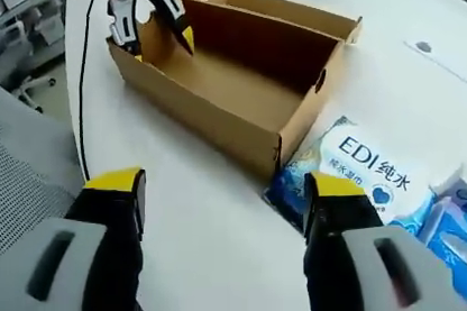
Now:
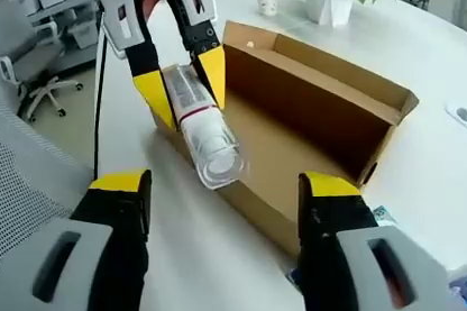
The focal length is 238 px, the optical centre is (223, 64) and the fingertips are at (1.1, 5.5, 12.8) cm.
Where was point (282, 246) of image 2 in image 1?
[249, 165]
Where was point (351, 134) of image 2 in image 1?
[303, 58]
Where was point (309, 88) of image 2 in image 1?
[258, 22]
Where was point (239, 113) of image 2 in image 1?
[199, 59]
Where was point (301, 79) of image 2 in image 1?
[250, 14]
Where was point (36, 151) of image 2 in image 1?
[19, 117]
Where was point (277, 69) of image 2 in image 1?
[227, 9]
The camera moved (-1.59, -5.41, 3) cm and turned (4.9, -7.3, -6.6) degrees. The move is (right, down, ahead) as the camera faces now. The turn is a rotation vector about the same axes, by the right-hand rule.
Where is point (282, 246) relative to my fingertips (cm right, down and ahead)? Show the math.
In image 1: (249, 165)
Lens distortion: too large to triangulate
Depth by eye ≈ 18.2 cm
Right of the camera ≈ 5.9 cm
Down from the camera ≈ 18.3 cm
Offset = (right, down, depth) - fingertips = (5.9, 18.3, 18.2) - (1.1, 5.5, 12.8) = (4.8, 12.8, 5.4) cm
Between the fingers? no
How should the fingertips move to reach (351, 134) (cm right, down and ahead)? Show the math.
In image 1: (303, 58)
Lens distortion: too large to triangulate
Depth by eye ≈ 24.8 cm
Right of the camera ≈ 15.5 cm
Down from the camera ≈ 8.4 cm
Offset = (right, down, depth) - fingertips = (15.5, 8.4, 24.8) - (1.1, 5.5, 12.8) = (14.4, 2.9, 12.0) cm
Between the fingers? no
